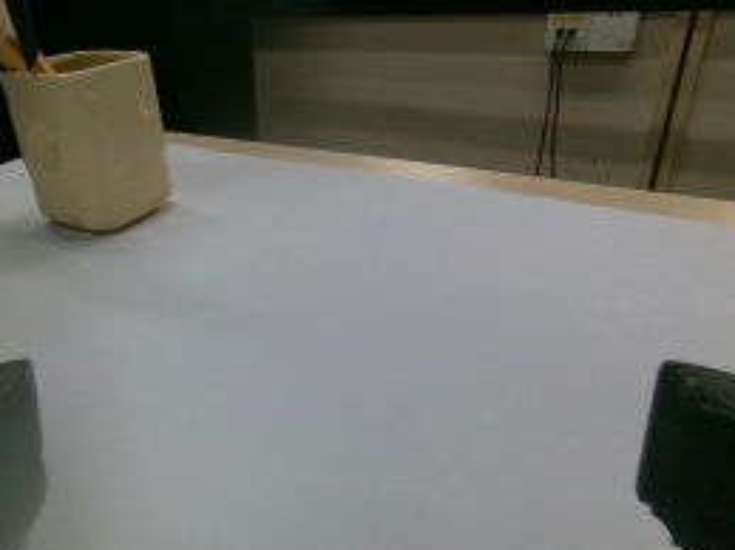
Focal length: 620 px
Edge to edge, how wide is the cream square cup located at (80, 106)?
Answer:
0.098 metres
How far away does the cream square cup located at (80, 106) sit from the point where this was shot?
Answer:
0.386 metres
